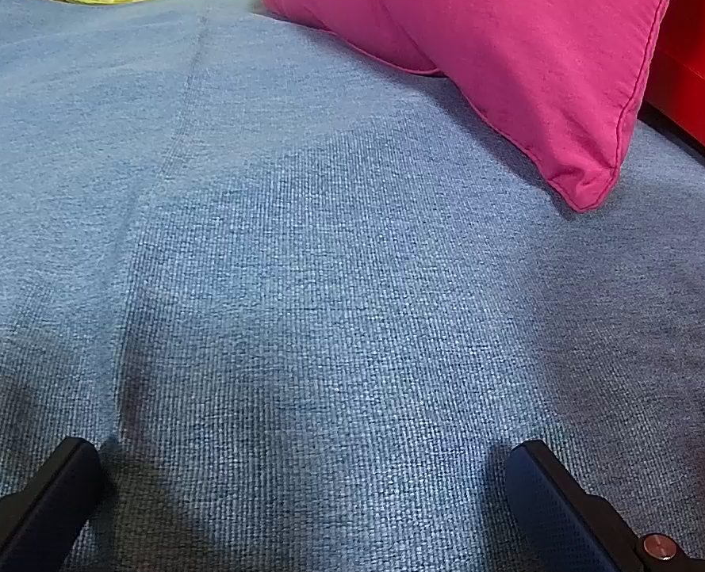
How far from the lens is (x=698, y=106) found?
238 millimetres

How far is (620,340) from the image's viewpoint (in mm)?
145

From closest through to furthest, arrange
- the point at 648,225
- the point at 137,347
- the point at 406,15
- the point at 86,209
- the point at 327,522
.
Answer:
the point at 327,522 < the point at 137,347 < the point at 86,209 < the point at 648,225 < the point at 406,15

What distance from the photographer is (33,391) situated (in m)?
0.109

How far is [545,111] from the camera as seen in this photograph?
182 mm

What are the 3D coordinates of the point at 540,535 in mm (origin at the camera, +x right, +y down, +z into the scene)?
(40, 50, 86)

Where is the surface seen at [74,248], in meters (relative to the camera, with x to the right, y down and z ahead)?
(-0.094, -0.014, 0.147)

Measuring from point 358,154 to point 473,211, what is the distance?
0.168 feet

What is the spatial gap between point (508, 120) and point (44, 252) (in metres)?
0.195

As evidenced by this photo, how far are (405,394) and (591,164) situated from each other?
0.432 feet

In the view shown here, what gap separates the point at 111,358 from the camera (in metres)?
0.118

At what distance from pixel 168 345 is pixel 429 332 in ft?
0.238

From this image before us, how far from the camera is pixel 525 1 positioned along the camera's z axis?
0.563ft

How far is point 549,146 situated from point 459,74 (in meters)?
0.057

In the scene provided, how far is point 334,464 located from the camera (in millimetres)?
107

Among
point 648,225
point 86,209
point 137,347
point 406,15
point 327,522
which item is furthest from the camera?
point 406,15

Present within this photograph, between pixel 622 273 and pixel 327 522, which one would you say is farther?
pixel 622 273

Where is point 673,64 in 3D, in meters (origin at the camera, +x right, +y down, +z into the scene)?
(0.213, -0.143, 0.243)

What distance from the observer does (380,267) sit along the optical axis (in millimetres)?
154

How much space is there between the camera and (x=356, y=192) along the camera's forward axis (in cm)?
17.7

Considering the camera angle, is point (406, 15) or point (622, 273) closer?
point (622, 273)

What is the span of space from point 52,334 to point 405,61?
0.733 feet

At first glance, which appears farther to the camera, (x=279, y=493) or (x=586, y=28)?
(x=586, y=28)
